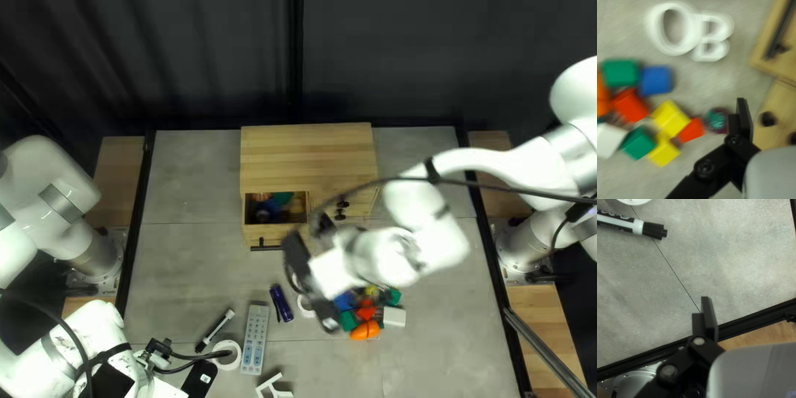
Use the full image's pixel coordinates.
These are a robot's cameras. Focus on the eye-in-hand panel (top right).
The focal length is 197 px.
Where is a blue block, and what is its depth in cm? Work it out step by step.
Location: (656, 80)
Edges: (655, 66), (656, 94)
Size in pixels = √((656 - 655)² + (94 - 66)²) = 28 px
Actual size ≈ 4.0 cm
Distance = focal length × actual size / size in pixels = 197 × 4.0 / 28 = 28.1 cm
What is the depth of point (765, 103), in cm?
41.2
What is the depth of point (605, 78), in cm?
24.7
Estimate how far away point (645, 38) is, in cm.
28.1
